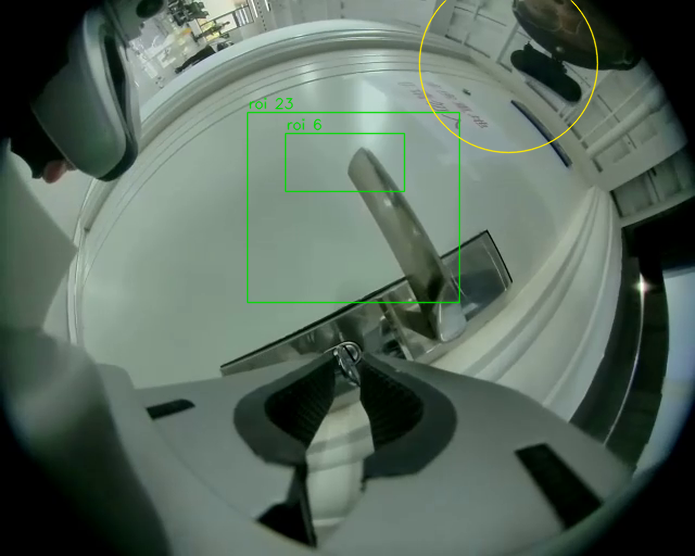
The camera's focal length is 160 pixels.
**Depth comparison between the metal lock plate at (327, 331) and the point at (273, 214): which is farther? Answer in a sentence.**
Measured from the camera, the farther of the metal lock plate at (327, 331) and the point at (273, 214) is the point at (273, 214).

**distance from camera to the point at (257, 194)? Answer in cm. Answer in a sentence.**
The distance between the lens and the point at (257, 194) is 16.3 cm.

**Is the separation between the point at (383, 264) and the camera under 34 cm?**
yes

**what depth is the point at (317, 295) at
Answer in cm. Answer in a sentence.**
The estimated depth of the point at (317, 295) from the camera is 14.2 cm.

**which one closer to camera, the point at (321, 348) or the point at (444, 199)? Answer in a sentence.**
Of the point at (321, 348) and the point at (444, 199), the shallower in depth is the point at (321, 348).

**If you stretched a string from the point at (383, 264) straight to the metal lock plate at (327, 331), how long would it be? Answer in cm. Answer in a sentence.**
Between the point at (383, 264) and the metal lock plate at (327, 331), the distance is 7.7 cm.

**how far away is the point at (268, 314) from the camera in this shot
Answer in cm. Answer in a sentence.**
Measured from the camera, the point at (268, 314) is 13.9 cm away.

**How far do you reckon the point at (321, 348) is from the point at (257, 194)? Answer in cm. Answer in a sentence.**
Between the point at (321, 348) and the point at (257, 194), the distance is 17.6 cm.

